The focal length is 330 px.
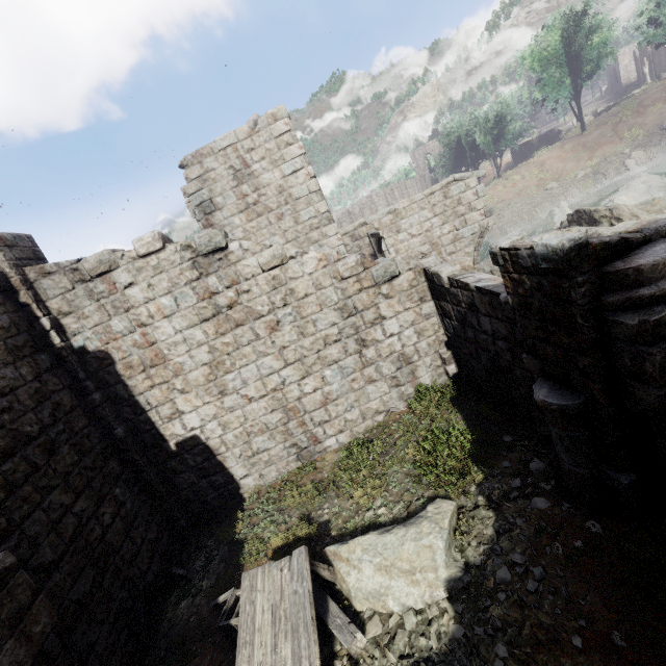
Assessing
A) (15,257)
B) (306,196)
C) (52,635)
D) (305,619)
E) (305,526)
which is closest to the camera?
(305,619)

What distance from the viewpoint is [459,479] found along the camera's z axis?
6305mm

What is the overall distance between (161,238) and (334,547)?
24.0 ft

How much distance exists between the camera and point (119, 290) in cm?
773

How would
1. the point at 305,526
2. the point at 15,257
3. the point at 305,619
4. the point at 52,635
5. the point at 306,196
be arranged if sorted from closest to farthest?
the point at 305,619 → the point at 52,635 → the point at 305,526 → the point at 15,257 → the point at 306,196

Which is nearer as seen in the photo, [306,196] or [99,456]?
[99,456]

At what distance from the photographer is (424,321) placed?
29.2 feet

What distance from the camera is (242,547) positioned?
295 inches

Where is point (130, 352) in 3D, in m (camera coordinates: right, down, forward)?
(-4.88, 0.46, 8.02)

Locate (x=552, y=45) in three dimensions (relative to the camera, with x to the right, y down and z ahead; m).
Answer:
(22.96, -30.16, 34.91)

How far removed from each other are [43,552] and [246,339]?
17.0 feet

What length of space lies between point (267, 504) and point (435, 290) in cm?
692

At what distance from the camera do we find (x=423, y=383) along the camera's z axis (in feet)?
30.4

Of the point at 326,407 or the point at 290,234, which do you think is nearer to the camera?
the point at 326,407

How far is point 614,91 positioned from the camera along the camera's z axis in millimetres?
63094

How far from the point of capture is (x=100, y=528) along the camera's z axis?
6.74m

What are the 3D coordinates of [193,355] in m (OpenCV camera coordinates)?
(-3.45, 0.55, 8.22)

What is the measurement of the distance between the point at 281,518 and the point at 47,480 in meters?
4.68

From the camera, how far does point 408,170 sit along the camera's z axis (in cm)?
7331

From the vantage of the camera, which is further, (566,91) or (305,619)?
(566,91)

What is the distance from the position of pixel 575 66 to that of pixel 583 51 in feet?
4.84

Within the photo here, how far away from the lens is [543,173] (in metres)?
37.6

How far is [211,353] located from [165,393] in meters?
1.55
